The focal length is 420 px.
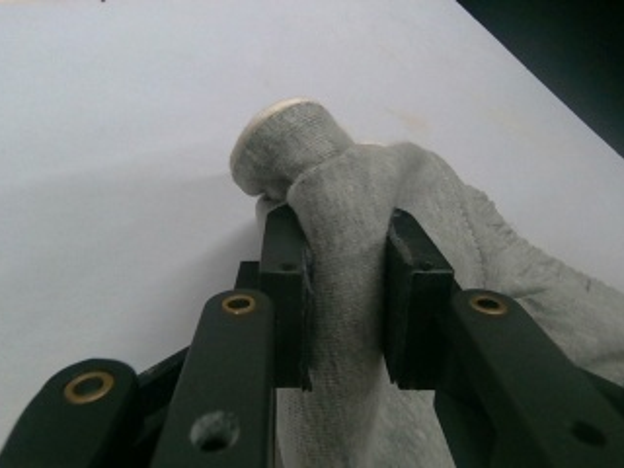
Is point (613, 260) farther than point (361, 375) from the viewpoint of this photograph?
Yes

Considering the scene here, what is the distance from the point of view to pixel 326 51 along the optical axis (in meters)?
0.299

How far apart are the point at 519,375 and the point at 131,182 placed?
0.531ft

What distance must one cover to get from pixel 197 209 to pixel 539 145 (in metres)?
0.305

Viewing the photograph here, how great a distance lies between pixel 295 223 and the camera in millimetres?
96

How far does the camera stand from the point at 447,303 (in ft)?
0.259

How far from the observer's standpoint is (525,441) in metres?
0.051

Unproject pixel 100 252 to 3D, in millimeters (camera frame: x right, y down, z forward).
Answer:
(-79, 7, 153)

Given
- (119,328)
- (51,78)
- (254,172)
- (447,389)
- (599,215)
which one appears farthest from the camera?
(599,215)

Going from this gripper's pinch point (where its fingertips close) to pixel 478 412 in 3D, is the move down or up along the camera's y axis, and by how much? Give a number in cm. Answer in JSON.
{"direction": "down", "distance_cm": 2.5}

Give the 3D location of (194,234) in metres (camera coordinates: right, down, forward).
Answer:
(-0.049, 0.000, 0.175)

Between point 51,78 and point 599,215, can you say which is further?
point 599,215

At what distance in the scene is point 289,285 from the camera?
0.078 meters

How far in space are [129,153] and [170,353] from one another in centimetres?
9.1

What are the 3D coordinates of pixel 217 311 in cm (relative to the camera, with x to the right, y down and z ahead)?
(-1.6, 1.3, 7.1)

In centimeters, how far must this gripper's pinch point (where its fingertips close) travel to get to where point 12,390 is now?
10.3

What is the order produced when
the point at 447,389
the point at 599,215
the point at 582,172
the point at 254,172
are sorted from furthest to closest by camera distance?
the point at 582,172
the point at 599,215
the point at 254,172
the point at 447,389

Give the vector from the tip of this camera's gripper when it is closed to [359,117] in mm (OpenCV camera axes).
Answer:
(26, -76, 161)

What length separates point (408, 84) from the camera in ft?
1.061

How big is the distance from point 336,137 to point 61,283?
0.110 meters

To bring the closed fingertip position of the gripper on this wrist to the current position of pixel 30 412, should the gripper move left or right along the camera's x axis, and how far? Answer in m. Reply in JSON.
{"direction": "left", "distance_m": 0.041}

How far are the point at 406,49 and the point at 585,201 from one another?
18.8 centimetres

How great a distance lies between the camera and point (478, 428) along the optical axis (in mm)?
66

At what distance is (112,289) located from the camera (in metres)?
0.148

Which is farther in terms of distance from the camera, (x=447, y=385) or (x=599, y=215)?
(x=599, y=215)

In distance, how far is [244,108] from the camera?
0.231 metres

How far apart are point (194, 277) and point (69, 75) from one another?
0.382ft
